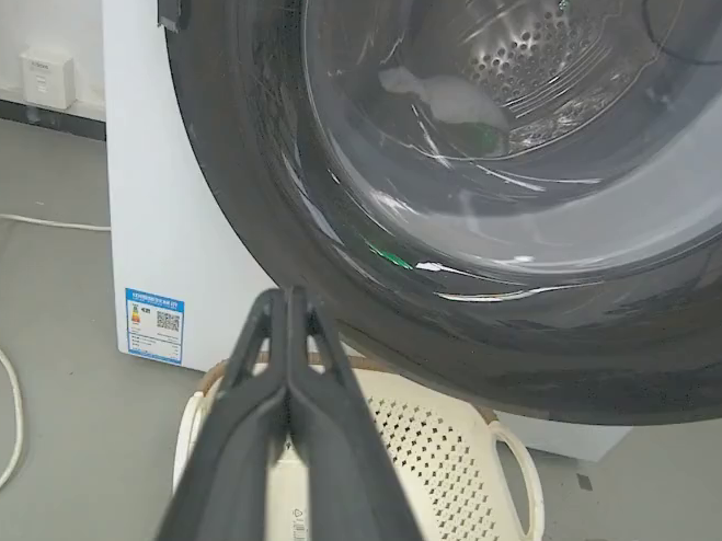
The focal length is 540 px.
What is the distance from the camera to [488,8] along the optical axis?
41.6cm

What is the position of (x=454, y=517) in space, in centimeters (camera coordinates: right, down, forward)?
(9.4, 25.7, 56.8)

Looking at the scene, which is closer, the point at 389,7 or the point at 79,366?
the point at 389,7

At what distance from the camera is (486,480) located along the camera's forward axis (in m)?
0.528

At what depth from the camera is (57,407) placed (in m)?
0.588

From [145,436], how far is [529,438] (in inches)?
17.83

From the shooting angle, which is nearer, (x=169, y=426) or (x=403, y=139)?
(x=403, y=139)

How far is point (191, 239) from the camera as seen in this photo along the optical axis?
0.520 meters

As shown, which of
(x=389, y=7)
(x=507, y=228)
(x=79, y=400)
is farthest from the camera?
(x=79, y=400)

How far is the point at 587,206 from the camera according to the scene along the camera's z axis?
0.488m

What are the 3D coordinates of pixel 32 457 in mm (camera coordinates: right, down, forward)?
(-355, 203, 537)

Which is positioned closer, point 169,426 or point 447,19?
point 447,19

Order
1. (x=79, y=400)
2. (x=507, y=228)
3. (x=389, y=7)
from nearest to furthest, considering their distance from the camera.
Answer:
(x=389, y=7) → (x=507, y=228) → (x=79, y=400)

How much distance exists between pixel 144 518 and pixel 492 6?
1.857 feet

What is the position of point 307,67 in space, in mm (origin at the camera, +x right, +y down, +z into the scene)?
(-43, -159, 419)

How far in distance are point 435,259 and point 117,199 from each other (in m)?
0.304

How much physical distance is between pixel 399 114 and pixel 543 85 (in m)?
0.116

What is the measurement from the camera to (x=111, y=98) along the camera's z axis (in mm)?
429

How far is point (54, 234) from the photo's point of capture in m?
0.812

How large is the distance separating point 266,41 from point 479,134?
196 millimetres

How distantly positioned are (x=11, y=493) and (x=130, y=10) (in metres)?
0.480

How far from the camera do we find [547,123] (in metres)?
0.465

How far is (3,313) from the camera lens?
672mm
